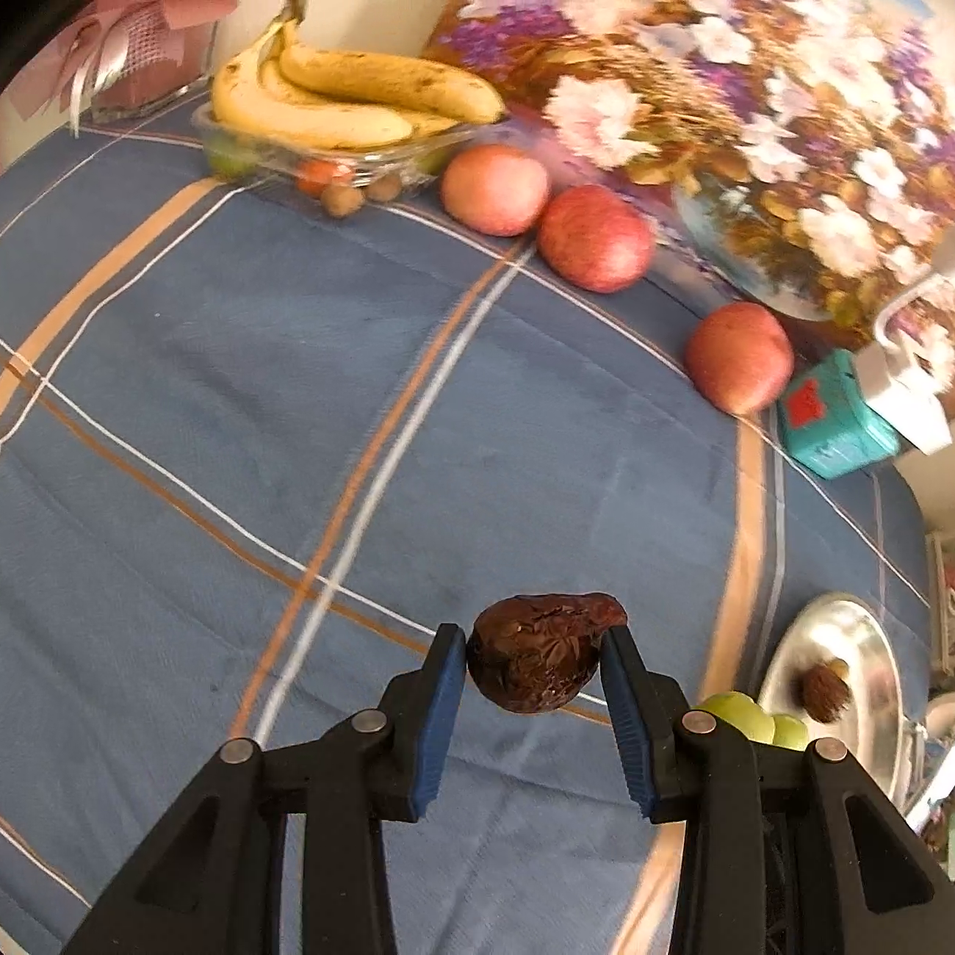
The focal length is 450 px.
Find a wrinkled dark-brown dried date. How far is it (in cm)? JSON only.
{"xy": [535, 654], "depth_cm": 10.7}
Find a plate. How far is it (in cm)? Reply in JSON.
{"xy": [877, 662], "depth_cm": 26.5}
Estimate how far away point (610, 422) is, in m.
0.237
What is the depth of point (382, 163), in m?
0.181
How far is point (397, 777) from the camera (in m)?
0.066
